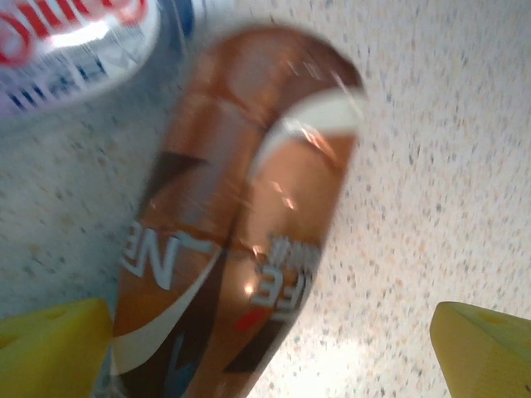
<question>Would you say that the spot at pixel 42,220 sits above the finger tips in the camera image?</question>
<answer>yes</answer>
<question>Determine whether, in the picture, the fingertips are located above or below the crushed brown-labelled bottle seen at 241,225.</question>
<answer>below</answer>
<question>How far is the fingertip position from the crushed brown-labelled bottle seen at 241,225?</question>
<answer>~3.5 centimeters</answer>
